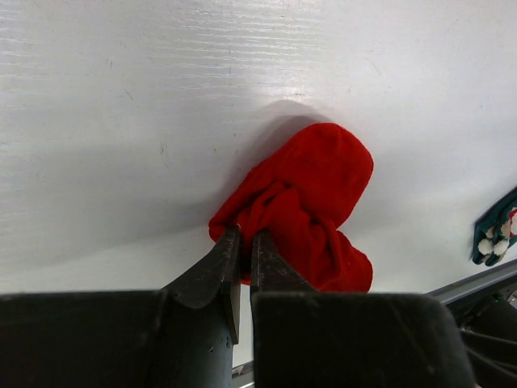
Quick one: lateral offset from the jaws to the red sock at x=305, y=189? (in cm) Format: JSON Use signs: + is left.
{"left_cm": -2.8}
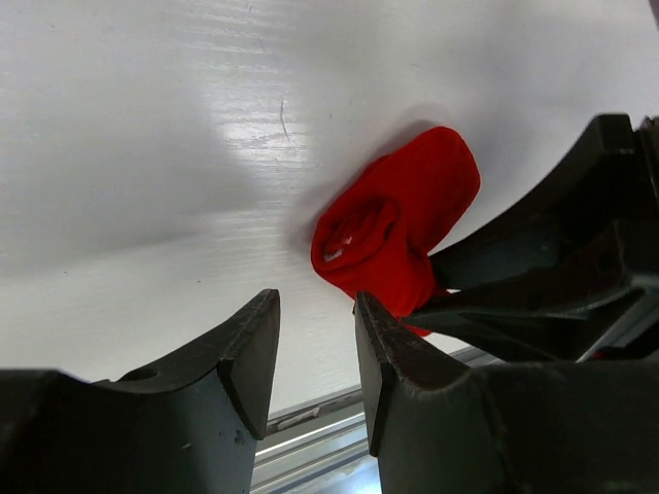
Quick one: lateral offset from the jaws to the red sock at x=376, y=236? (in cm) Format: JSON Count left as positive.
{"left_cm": -2.5}
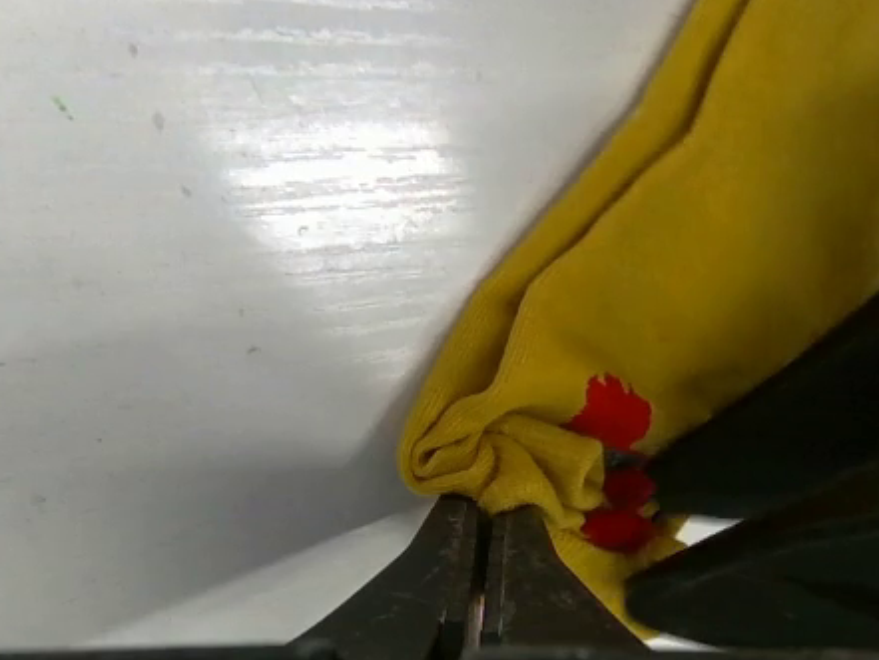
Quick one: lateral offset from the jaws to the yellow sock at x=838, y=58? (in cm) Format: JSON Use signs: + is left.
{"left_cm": -6.2}
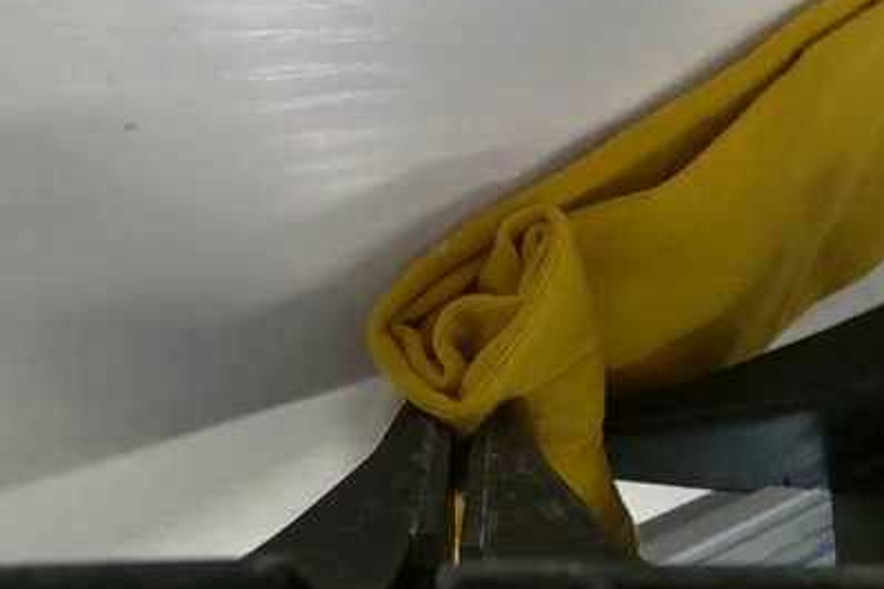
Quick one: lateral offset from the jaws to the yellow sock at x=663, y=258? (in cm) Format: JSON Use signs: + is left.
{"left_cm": -3.4}
